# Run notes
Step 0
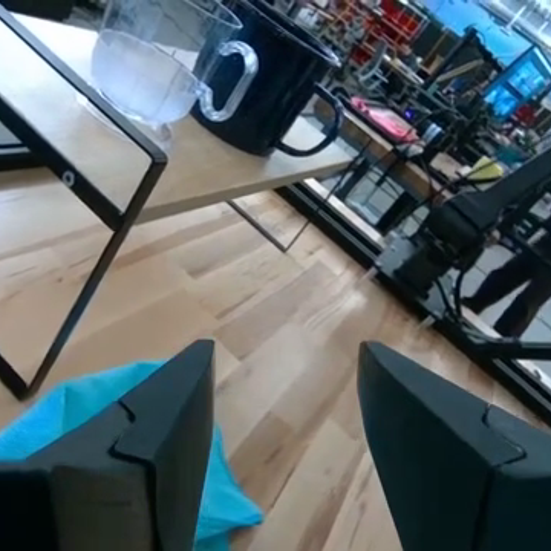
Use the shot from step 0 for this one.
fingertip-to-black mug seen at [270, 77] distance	29.8 cm
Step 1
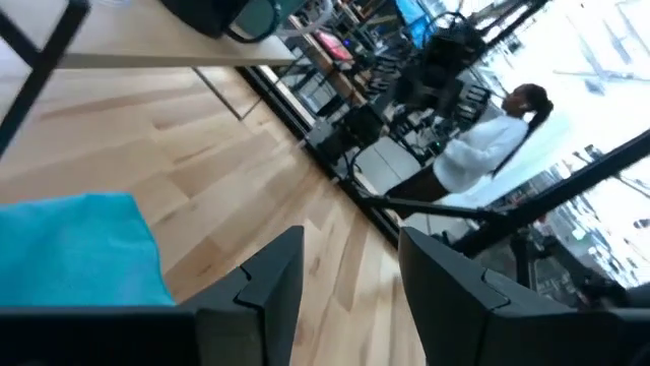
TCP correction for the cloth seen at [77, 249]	Left: 20.0 cm and down: 7.5 cm
